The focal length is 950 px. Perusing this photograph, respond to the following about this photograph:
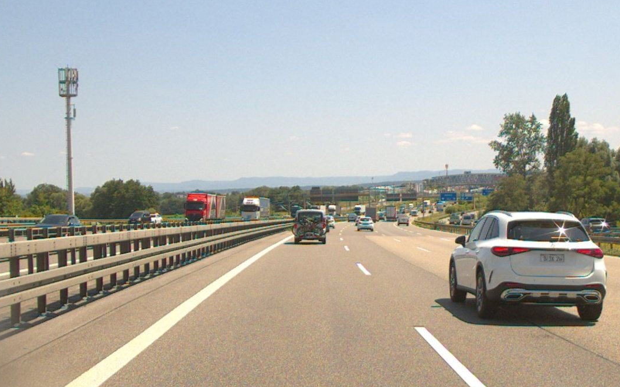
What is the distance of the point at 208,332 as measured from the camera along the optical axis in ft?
41.7

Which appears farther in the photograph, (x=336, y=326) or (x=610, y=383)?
(x=336, y=326)

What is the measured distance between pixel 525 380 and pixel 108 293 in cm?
1102

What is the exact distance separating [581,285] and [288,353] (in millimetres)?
4428

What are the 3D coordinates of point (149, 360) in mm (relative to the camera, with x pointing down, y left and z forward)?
(1720, 1729, 10205)

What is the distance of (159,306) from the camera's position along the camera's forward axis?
16.1m

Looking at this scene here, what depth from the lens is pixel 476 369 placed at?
9623mm

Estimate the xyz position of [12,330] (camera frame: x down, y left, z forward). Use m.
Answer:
(1.77, 4.02, 12.82)

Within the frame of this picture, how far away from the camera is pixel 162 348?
36.6ft

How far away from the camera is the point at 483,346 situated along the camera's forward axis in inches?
455

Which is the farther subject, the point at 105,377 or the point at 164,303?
the point at 164,303

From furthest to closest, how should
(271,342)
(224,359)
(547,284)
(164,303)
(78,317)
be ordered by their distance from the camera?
(164,303), (78,317), (547,284), (271,342), (224,359)

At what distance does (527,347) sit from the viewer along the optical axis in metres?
11.3

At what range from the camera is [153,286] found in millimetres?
20865

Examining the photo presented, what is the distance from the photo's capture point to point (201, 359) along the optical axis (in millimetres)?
10264

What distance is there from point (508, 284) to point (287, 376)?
4900 millimetres

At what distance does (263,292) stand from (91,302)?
12.7 ft

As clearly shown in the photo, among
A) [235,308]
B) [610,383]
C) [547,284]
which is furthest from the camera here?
[235,308]

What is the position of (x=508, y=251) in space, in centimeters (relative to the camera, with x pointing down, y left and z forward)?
(77, -277, 1316)

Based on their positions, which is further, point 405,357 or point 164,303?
point 164,303

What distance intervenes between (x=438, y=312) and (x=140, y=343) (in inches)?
228

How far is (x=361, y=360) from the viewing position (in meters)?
10.3

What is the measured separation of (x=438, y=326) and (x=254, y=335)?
9.16ft
